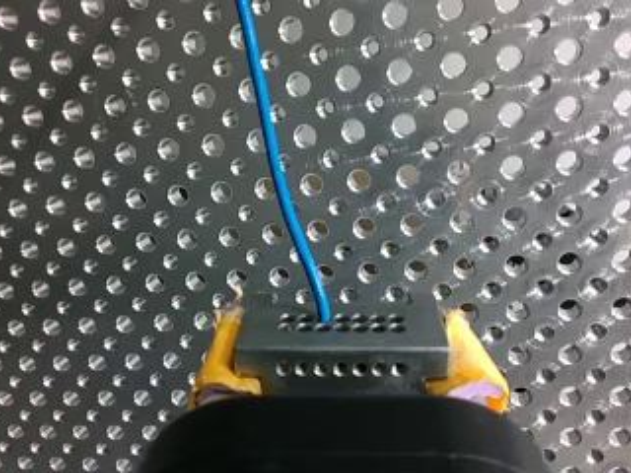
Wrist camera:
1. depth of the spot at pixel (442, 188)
23.6 centimeters
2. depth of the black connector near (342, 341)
11.4 centimeters
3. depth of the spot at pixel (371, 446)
7.5 centimeters
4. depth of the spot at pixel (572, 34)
21.1 centimeters
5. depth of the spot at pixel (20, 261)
28.9 centimeters
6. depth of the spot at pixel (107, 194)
26.8 centimeters
